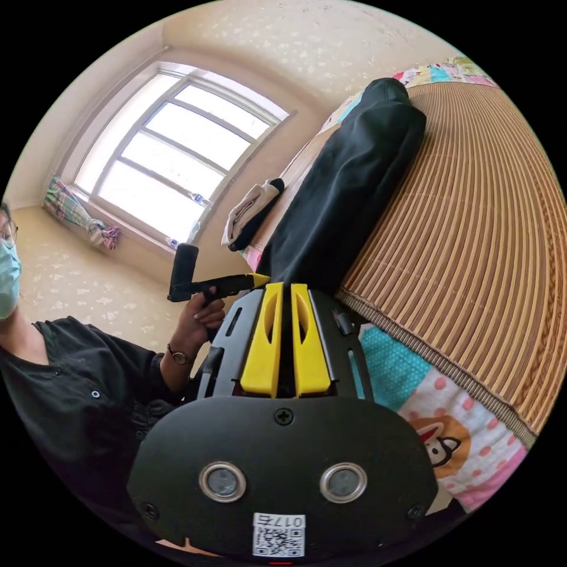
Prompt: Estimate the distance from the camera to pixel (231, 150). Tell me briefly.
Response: About 140 cm.

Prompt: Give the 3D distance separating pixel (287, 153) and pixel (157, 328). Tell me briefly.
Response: Roughly 197 cm in a straight line.

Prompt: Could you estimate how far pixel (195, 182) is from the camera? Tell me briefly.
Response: About 140 cm from the camera.

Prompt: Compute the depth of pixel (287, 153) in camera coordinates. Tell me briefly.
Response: Approximately 136 cm.

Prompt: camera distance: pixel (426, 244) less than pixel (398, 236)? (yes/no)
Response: yes

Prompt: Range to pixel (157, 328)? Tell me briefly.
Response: 98 cm or so.

